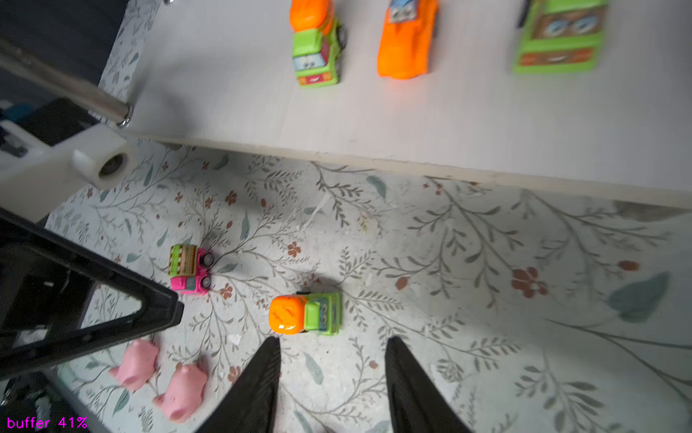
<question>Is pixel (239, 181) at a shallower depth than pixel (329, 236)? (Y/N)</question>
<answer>N</answer>
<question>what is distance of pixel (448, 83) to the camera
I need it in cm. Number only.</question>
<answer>13.8</answer>
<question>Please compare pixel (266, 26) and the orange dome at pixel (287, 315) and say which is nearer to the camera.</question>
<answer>orange dome at pixel (287, 315)</answer>
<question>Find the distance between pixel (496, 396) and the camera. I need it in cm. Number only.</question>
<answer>15.1</answer>
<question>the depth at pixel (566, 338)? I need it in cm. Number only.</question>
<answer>14.4</answer>
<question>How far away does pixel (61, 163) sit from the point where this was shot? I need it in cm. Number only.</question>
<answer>14.1</answer>
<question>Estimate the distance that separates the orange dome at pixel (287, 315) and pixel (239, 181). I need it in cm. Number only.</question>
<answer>16.3</answer>
